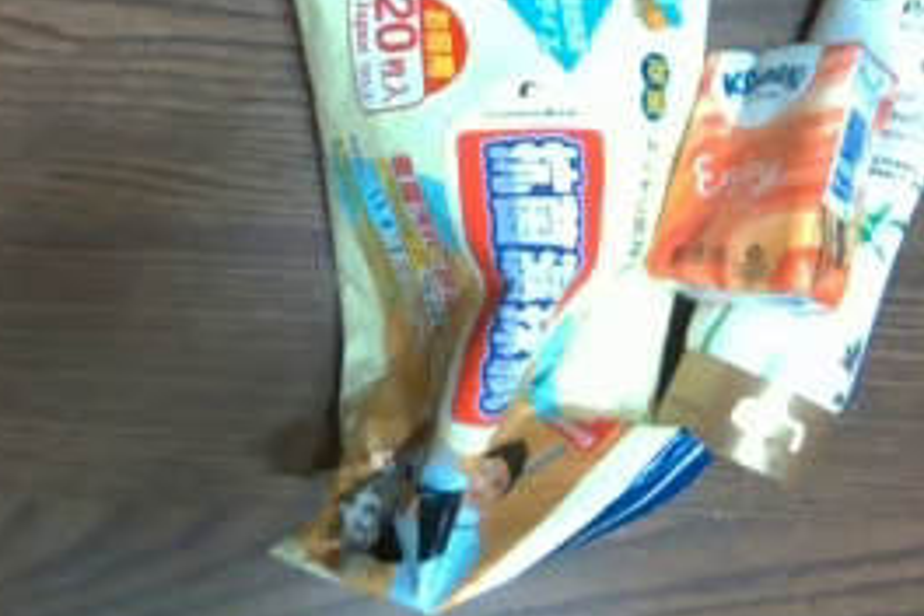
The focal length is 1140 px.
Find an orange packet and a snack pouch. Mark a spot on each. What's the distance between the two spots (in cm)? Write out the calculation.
Orange packet: pixel (754, 236), depth ≈ 32.9 cm
Snack pouch: pixel (498, 8), depth ≈ 32.8 cm
Offset across the image ≈ 9.9 cm
Depth offset = 32.9 - 32.8 = 0.1 cm
Total distance = √(offset across the image² + depth offset²) = √(9.9² + 0.1²) = 9.9 cm
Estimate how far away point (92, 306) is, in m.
0.364
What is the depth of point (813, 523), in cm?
37.4
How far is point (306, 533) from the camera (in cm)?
35.1
